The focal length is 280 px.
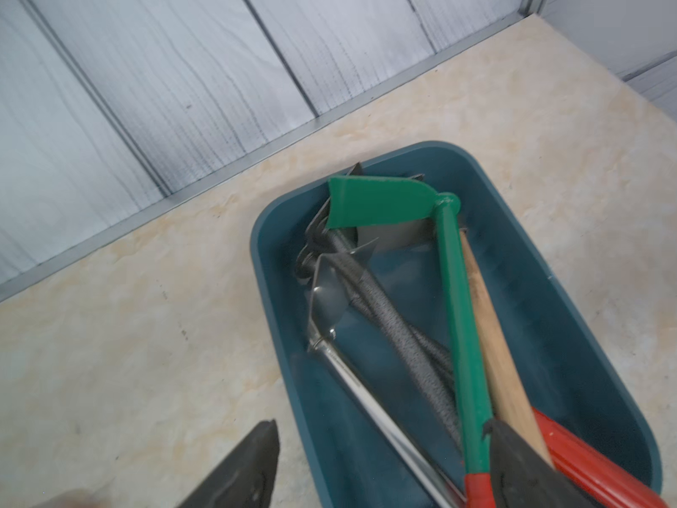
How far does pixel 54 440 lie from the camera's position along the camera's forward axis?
1.001 feet

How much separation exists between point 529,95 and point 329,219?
0.377 m

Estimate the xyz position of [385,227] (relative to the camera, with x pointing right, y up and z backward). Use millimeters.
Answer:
(52, 25, -296)

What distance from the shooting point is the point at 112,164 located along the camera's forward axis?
37.3cm

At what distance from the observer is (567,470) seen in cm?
16.4

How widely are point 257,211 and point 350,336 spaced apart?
0.634 ft

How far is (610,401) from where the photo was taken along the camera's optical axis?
192 millimetres

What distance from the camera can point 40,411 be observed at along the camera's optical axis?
318 mm

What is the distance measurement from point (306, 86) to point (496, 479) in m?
0.453

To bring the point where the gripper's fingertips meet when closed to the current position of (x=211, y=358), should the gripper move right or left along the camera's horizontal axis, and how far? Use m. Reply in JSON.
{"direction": "left", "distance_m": 0.144}

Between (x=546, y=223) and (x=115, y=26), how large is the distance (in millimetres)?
492

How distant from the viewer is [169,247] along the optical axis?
1.229 ft

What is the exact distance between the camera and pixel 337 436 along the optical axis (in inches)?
10.17

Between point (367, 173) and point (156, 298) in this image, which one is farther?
point (156, 298)

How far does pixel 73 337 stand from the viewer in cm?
34.5

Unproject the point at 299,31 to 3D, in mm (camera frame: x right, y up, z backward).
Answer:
(-45, 258, -374)

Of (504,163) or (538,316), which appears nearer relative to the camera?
(538,316)

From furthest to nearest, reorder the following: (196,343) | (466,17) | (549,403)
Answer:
(466,17), (196,343), (549,403)

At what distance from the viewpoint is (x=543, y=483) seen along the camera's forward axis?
0.058 m

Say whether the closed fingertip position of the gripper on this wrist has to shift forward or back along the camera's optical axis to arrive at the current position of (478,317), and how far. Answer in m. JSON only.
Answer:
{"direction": "forward", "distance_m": 0.124}

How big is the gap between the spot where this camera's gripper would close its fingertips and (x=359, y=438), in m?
0.203

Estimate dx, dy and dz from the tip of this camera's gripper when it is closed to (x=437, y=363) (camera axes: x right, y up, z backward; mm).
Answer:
(68, -27, -123)

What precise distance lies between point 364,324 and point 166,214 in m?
0.288

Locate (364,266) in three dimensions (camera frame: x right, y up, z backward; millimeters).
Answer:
(26, -11, -263)

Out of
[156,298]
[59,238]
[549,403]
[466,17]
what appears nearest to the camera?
[549,403]

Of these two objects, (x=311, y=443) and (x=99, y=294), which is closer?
(x=311, y=443)
